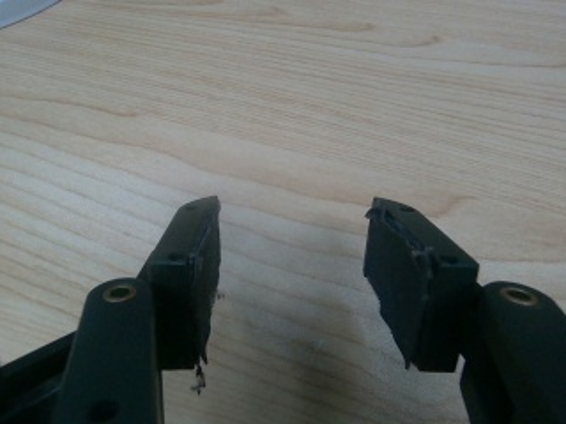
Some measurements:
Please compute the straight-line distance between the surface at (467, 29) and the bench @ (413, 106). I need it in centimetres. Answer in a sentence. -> The bench @ (413, 106) lies at a distance from the surface at (467, 29) of about 6.9 centimetres.
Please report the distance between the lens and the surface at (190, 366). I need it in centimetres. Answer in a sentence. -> The z-distance from the camera to the surface at (190, 366) is 7.5 centimetres.
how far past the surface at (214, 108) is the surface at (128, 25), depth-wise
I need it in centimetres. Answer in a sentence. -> With the surface at (214, 108) set to zero depth, the surface at (128, 25) sits at 3.0 centimetres.
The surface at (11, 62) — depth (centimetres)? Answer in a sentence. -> Measured from the camera, the surface at (11, 62) is 17.4 centimetres away.
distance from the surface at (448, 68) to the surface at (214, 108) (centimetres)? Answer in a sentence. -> The segment joining the surface at (448, 68) and the surface at (214, 108) has a length of 11.1 centimetres.
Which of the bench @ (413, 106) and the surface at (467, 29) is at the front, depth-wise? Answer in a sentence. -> Between the bench @ (413, 106) and the surface at (467, 29), the one closer to the camera is the bench @ (413, 106).
